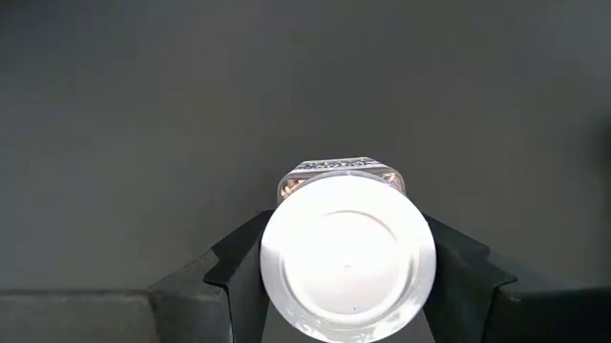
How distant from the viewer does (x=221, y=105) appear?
0.188 metres

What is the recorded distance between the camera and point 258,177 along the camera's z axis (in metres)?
0.189

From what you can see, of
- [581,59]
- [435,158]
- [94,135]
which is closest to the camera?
[94,135]

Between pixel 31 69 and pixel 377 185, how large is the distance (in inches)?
8.14

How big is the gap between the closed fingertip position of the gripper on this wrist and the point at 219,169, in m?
0.101

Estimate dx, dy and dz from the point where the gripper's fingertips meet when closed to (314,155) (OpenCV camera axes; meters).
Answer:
(-0.006, -0.031, 0.086)

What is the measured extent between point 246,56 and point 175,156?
2.98 inches

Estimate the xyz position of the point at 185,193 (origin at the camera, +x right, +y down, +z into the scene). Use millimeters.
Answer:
(-72, 11, 181)

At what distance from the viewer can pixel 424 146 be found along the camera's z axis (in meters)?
0.208

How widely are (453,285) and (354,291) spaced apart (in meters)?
0.023

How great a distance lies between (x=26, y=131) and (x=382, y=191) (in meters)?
0.200

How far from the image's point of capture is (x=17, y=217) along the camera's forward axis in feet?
0.545

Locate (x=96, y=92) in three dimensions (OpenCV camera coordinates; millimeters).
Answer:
(-122, -48, 177)

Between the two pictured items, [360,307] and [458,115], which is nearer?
[360,307]

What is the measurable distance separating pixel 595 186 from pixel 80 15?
0.366 metres

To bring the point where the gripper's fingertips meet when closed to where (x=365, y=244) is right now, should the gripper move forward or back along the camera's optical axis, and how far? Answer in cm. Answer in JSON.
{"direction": "back", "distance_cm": 3.2}

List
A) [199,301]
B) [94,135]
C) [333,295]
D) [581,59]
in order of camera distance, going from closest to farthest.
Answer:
[199,301]
[333,295]
[94,135]
[581,59]

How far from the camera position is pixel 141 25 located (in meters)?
0.184

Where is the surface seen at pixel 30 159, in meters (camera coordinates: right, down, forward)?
(-0.154, -0.008, 0.169)

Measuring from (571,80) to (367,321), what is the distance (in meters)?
0.266

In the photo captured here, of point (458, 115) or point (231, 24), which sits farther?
point (458, 115)

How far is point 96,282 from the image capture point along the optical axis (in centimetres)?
17.0

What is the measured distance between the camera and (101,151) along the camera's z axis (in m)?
0.175

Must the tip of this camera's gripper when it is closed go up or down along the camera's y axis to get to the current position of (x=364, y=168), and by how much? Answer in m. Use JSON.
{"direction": "up", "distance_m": 0.021}

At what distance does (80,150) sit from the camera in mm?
174

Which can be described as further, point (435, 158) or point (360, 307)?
point (435, 158)

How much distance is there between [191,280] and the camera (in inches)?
2.43
